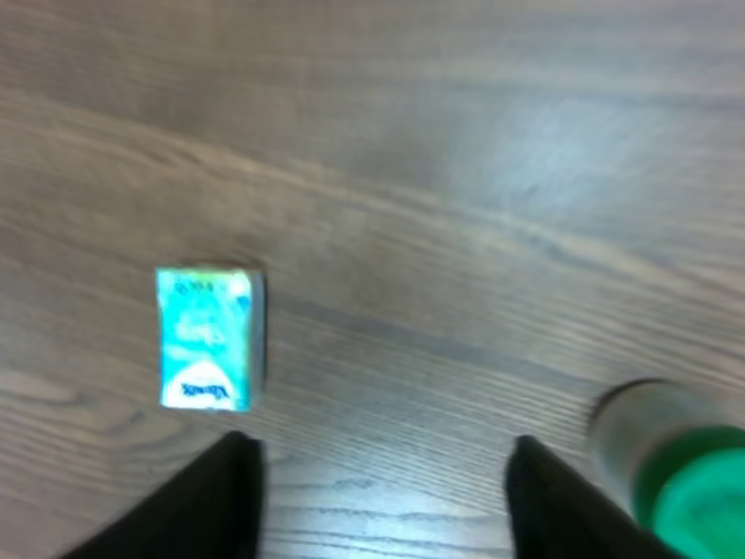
[request] how do i move the hand so it points straight at the green-capped container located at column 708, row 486, left/right and up/down
No need to be exact.
[reply] Right 0.12 m, down 0.08 m
[request] Moving forward 0.05 m along where it's aimed, does the hand stay short of the green-capped container?
[reply] Yes
[request] The teal packet: left or right of the hand?
[reply] Left
[request] In the direction the gripper is pointing, how far off is the teal packet? No need to be exact.
[reply] 0.15 m
